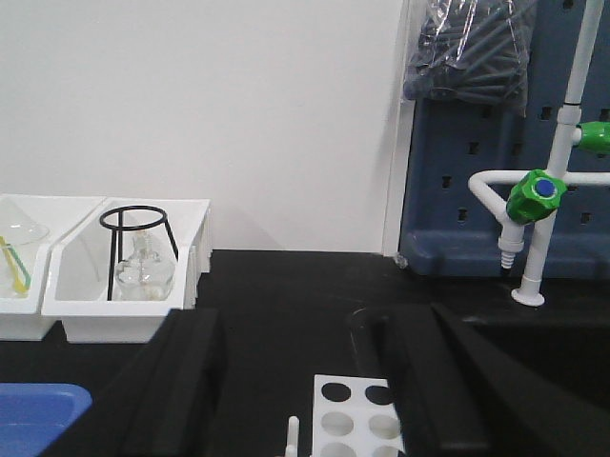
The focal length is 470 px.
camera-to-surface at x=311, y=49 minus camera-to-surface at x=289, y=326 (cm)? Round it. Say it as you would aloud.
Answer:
ten centimetres
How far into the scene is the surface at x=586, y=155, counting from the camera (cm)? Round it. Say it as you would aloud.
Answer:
seventy-four centimetres
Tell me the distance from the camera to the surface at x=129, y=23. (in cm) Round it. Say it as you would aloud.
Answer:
sixty-nine centimetres
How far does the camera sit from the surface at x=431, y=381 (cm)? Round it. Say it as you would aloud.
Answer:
nine centimetres
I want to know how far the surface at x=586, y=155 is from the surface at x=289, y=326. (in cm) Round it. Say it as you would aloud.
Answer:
fifty-two centimetres
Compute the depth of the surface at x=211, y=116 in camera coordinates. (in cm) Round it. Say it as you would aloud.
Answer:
seventy-four centimetres
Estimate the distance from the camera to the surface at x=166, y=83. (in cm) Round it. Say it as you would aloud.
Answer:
seventy-two centimetres
